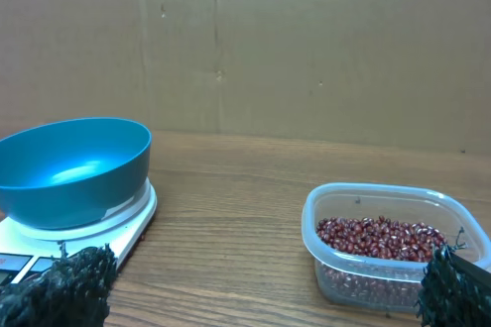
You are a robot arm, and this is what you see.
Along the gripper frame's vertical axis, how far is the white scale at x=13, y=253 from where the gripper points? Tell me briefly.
Shift 0.152 m down.
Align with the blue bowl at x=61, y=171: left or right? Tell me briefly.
Left, no doubt.
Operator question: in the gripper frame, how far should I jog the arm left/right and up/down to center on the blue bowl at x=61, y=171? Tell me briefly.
It's 0.266 m left and 0.124 m down.
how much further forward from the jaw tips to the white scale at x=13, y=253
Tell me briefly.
Something like 0.167 m.
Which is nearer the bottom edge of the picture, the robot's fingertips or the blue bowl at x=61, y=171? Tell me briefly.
The robot's fingertips are closer to the bottom edge than the blue bowl at x=61, y=171.
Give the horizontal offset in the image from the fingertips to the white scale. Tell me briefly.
It's 0.254 m left.
